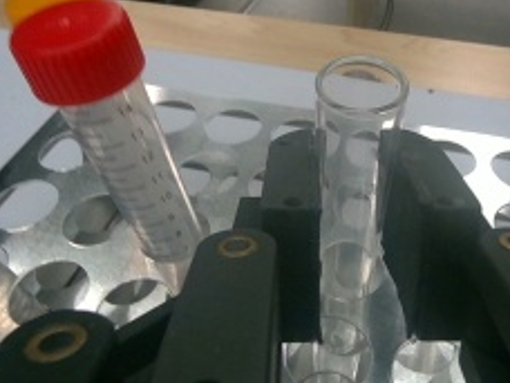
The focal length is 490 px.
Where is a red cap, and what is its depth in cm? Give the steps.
Location: (72, 43)
Opposite edges: (26, 74), (131, 29)
Size in pixels = √((131 − 26)² + (74 − 29)²) = 114 px
Physical size ≈ 1.9 cm
Distance from the camera = focal length × physical size / size in pixels = 490 × 1.9 / 114 = 8.2 cm
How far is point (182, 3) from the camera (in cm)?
170.6
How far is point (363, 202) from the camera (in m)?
0.09
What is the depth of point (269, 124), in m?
0.16
